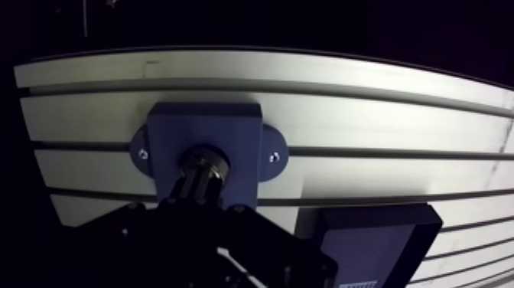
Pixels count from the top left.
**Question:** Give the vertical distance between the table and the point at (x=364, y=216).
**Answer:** 1.7 cm

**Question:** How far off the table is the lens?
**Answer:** 19.6 cm

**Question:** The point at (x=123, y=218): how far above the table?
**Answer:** 10.3 cm

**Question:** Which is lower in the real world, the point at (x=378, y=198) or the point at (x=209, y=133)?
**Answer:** the point at (x=378, y=198)

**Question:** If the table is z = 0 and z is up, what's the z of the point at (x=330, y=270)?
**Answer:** 13.5 cm

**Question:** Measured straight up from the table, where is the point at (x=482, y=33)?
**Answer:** 0.0 cm

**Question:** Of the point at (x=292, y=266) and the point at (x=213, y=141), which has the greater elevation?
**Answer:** the point at (x=292, y=266)

